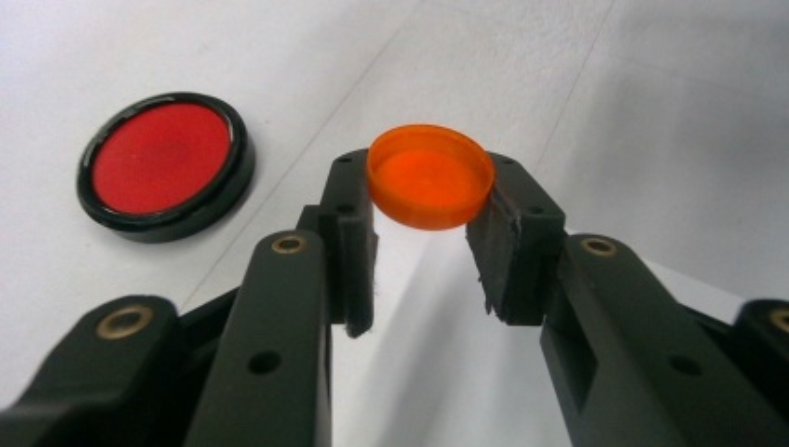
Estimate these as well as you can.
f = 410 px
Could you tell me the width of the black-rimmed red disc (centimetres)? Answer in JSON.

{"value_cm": 6.8}

